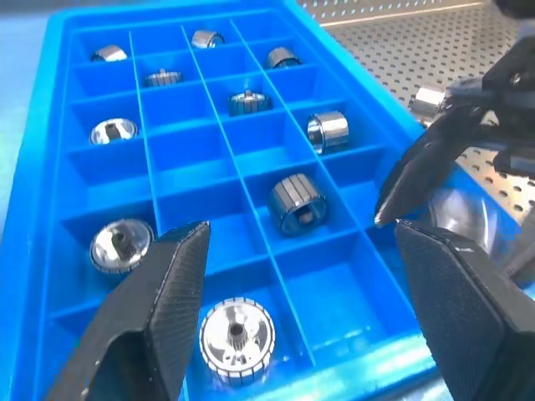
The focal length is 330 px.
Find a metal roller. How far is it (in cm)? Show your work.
Location: (296, 204)
Endpoints: (280, 181), (312, 228)
Span in pixels = √((312 − 280)² + (228 − 181)²) = 57 px
Actual span ≈ 3.5 cm
Depth = focal length × actual span / span in pixels = 330 × 3.5 / 57 = 20.3 cm
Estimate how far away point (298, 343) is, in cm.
14.2
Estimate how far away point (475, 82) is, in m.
0.144
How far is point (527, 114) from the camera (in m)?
0.133
